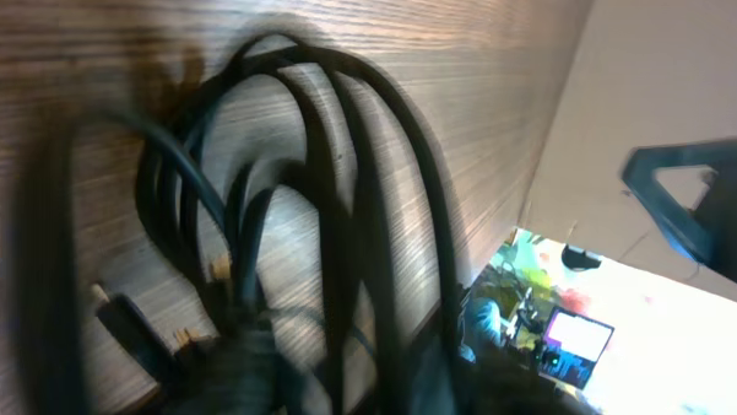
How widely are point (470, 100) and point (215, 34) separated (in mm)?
271

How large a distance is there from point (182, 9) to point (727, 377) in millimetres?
2885

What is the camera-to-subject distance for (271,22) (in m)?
0.149

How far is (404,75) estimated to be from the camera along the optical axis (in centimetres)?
24.4

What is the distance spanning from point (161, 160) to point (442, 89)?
22.2 cm

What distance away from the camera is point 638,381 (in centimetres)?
226.4

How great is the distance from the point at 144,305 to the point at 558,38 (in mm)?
623

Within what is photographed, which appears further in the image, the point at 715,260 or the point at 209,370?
the point at 715,260

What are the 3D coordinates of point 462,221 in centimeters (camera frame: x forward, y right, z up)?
(48.8, 11.6, -1.7)

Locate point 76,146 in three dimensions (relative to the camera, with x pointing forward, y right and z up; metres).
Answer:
(0.110, -0.081, 0.017)

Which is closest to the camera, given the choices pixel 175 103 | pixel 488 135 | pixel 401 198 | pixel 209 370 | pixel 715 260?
pixel 209 370

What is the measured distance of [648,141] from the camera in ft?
2.364

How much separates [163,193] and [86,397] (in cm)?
7.9

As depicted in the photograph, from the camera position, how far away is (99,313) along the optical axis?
0.134m

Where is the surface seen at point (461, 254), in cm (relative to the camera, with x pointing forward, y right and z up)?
(54.9, 12.9, -6.5)

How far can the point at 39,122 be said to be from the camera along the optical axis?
10.2cm

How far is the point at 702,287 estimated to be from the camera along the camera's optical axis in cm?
72.9

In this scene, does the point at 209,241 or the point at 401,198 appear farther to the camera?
the point at 401,198

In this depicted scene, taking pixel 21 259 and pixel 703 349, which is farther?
pixel 703 349

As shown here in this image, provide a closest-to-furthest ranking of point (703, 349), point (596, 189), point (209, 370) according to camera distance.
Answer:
point (209, 370) < point (596, 189) < point (703, 349)

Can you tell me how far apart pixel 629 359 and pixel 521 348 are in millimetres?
771

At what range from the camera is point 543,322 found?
7.524ft

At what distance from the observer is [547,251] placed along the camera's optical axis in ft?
7.893
